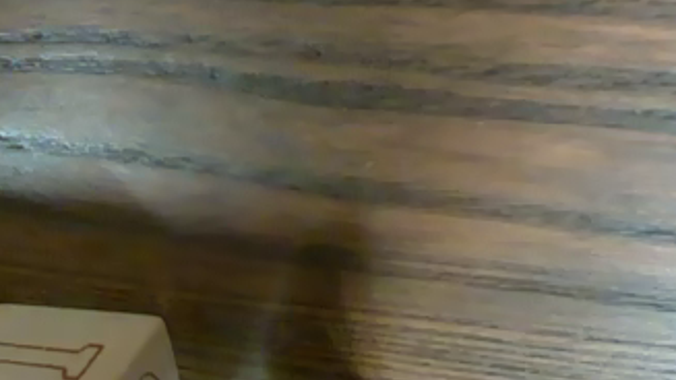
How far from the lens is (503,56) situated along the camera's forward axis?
71 millimetres

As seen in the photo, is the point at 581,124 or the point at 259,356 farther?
the point at 259,356

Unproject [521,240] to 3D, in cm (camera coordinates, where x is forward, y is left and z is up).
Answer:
(7.9, -2.0, -0.6)

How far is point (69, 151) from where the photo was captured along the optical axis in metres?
0.086

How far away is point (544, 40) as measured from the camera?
0.070 meters

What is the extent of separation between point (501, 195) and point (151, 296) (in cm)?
4.9

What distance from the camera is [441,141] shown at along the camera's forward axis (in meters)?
0.076

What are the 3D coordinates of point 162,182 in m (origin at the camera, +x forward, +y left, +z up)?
(0.085, 0.023, 0.001)

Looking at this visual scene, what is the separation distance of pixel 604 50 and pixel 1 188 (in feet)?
0.255

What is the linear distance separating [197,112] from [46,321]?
40mm

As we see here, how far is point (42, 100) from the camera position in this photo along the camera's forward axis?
0.084m

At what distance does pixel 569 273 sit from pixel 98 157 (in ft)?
0.195

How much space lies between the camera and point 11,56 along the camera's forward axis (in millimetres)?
82

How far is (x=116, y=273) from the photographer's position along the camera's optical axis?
9.2 cm

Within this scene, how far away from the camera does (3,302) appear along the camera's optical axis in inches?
3.91

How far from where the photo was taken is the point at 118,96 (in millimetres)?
81

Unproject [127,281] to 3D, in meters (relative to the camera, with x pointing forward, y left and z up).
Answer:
(0.092, 0.030, -0.013)

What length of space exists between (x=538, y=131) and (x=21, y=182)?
67mm

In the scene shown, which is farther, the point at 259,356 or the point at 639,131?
the point at 259,356

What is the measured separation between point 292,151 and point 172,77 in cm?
1.7

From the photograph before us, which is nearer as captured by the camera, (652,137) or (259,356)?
(652,137)
